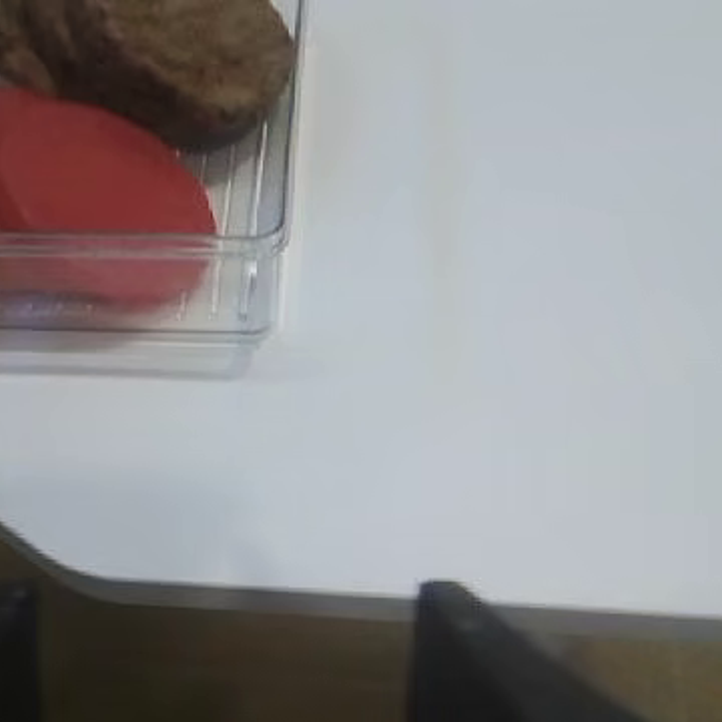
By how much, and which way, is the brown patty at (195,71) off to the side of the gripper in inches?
0.4 in to the left
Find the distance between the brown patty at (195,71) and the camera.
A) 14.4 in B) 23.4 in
A
